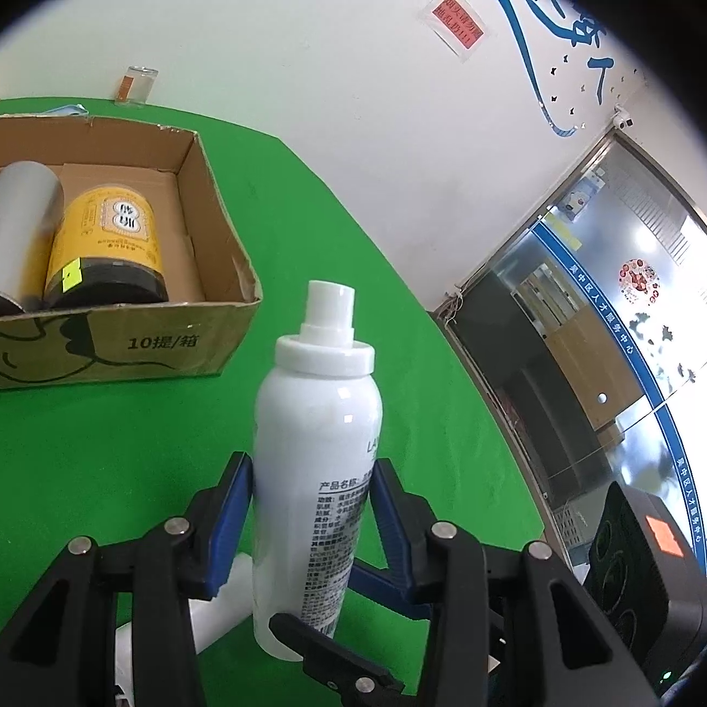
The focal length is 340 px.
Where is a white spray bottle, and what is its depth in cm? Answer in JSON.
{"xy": [316, 479], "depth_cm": 10.2}
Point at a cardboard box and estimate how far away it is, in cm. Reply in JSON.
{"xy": [156, 348], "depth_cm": 20.8}
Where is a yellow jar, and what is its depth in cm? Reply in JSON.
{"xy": [107, 245], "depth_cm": 16.8}
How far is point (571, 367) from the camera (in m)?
1.663
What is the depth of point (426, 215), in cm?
145.5
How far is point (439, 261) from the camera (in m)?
1.840
